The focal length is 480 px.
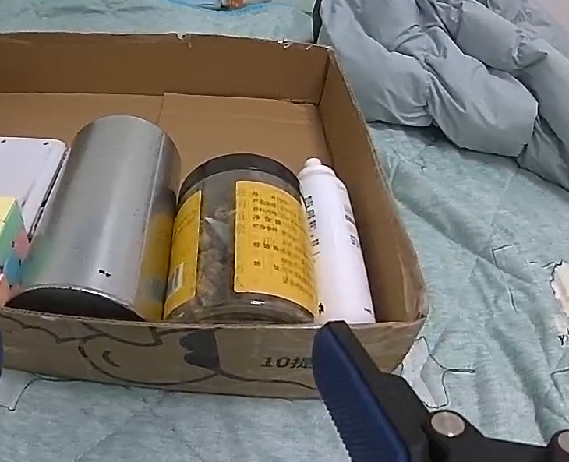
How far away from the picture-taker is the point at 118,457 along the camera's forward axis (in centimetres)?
23.0

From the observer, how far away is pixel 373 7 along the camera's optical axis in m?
0.53

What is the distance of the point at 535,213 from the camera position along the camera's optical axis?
1.561 ft

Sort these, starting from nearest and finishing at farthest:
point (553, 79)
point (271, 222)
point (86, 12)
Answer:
point (271, 222), point (553, 79), point (86, 12)

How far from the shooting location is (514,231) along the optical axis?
441 mm

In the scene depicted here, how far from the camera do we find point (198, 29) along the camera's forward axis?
737 mm

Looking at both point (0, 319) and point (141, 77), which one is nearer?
point (0, 319)

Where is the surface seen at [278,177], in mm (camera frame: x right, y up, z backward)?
(-3, 33, -295)

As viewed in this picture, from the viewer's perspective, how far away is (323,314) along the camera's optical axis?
0.27 m

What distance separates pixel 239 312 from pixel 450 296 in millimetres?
201

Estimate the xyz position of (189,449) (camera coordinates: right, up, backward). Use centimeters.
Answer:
(-4.6, -12.2, -24.3)

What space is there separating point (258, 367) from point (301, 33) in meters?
0.67

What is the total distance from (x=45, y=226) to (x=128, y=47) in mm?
304

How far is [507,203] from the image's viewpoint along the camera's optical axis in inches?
18.88

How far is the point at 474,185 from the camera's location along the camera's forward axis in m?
0.49

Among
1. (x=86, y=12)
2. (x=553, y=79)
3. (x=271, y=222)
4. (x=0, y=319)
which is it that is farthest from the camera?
(x=86, y=12)

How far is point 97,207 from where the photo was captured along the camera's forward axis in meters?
0.25

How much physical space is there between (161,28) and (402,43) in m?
0.41

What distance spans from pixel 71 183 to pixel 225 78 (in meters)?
0.28

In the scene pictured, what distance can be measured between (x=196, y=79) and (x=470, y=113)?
0.31m

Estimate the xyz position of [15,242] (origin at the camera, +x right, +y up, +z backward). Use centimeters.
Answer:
(-14.2, -0.8, -22.6)

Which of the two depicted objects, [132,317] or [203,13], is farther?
[203,13]

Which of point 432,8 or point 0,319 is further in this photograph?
point 432,8
